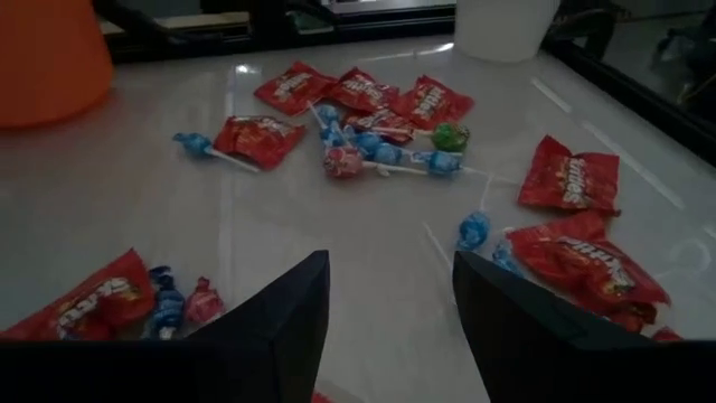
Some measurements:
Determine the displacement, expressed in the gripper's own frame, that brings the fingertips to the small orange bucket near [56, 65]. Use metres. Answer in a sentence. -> Move the gripper 0.29 m left, 0.06 m up and 0.26 m forward.
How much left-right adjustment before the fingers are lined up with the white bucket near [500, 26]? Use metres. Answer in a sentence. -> Laterally, the white bucket near [500, 26] lies away from the gripper tips by 0.16 m right.
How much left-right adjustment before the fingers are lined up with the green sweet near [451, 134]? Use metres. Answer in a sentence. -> Laterally, the green sweet near [451, 134] lies away from the gripper tips by 0.07 m right.
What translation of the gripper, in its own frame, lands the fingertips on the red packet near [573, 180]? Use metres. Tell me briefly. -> Move 0.16 m right, 0.03 m down and 0.18 m forward.
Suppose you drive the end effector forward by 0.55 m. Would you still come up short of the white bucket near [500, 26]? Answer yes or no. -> No
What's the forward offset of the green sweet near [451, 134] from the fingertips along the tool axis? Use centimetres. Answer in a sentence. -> The forward distance from the fingertips along the gripper's pointing direction to the green sweet near [451, 134] is 22 cm.
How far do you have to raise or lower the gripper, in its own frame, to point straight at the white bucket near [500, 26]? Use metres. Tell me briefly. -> It's 0.10 m up.
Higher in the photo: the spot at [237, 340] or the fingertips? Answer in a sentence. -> The fingertips are higher in the photo.
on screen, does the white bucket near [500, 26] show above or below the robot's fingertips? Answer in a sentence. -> The white bucket near [500, 26] appears above the robot's fingertips in the picture.
